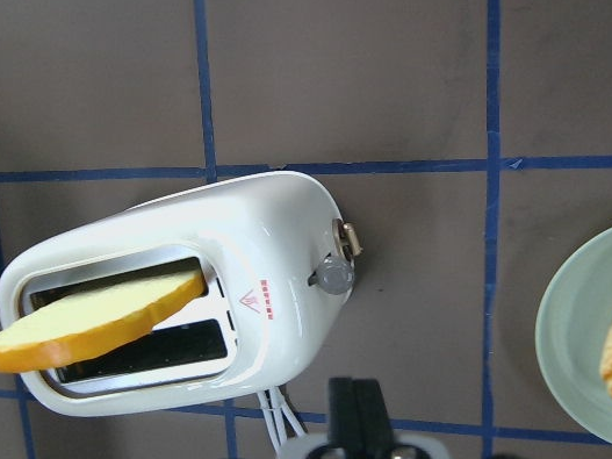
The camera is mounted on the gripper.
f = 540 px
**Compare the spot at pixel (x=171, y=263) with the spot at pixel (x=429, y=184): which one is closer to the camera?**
The nearer to the camera, of the spot at pixel (x=171, y=263) and the spot at pixel (x=429, y=184), is the spot at pixel (x=171, y=263).

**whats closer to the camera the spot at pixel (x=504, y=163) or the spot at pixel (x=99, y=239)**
Checking the spot at pixel (x=504, y=163) against the spot at pixel (x=99, y=239), the one with less depth is the spot at pixel (x=99, y=239).

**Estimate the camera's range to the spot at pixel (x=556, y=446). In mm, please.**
The spot at pixel (x=556, y=446) lies at roughly 474mm from the camera.

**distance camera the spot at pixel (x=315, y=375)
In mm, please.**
Seen from the camera, the spot at pixel (x=315, y=375) lies at a depth of 512mm.

